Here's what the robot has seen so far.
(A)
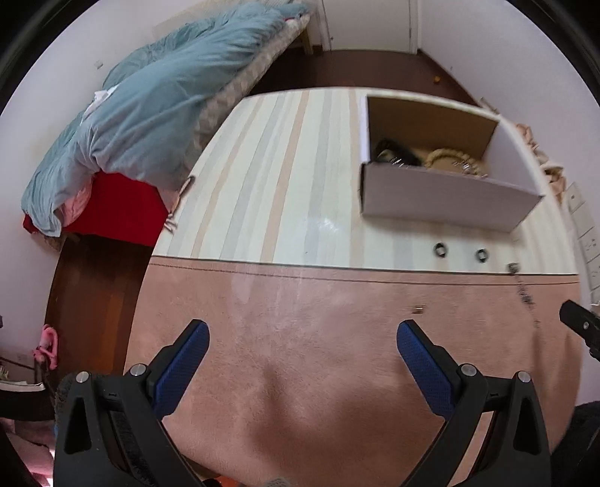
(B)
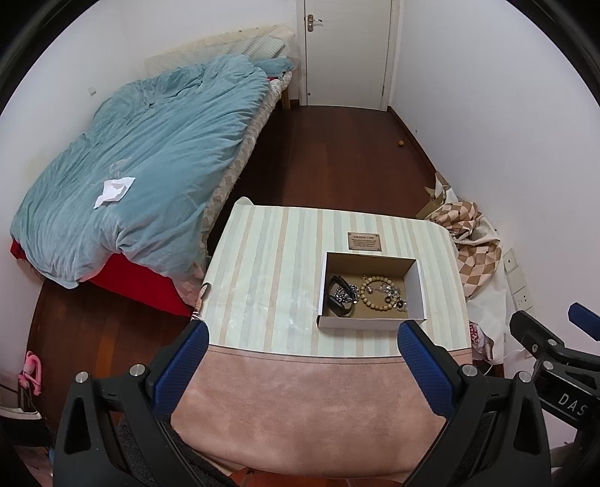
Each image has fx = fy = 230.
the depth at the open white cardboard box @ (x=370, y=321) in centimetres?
34
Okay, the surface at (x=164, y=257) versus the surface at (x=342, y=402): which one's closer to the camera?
surface at (x=342, y=402)
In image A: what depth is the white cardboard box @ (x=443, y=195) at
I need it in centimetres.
16
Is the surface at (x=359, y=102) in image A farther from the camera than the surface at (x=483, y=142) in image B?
no
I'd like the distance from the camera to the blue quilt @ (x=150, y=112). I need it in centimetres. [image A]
26
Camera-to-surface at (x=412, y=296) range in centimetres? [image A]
18
